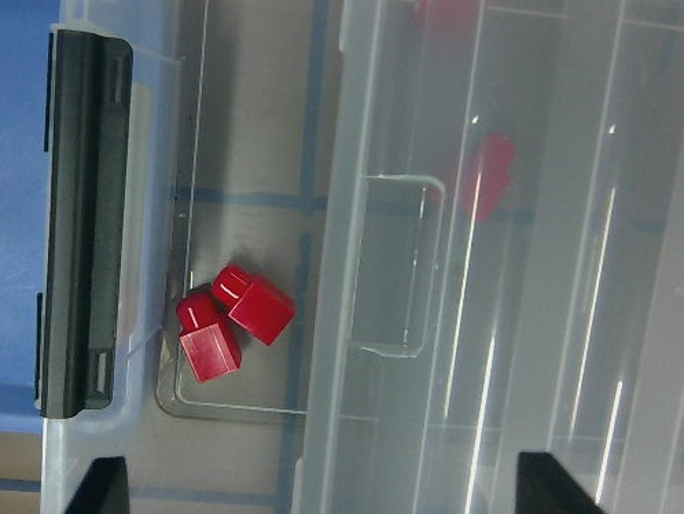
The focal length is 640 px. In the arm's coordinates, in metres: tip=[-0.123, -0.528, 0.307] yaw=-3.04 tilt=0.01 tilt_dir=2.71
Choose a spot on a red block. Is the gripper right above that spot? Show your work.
Red block: at (260, 308)
Spot straight below the gripper: (283, 267)
Offset right in the image ≈ -0.017 m
Offset up in the image ≈ -0.022 m
Image right, in the arm's axes = (cos(yaw), sin(yaw)) = (cos(-3.04), sin(-3.04)) = (-0.995, -0.101)
Image up, in the arm's axes = (-sin(yaw), cos(yaw)) = (0.101, -0.995)
Move = offset right * image right + offset up * image up = -0.017 * (-0.995, -0.101) + (-0.022) * (0.101, -0.995) = (0.015, 0.024) m
Target = tip + move = (-0.123, -0.528) + (0.015, 0.024) = (-0.108, -0.504) m
Length of the move = sqrt(0.015^2 + 0.024^2) = 0.028 m
Lined up (within 0.02 m)? 0.028 >= 0.02, so no
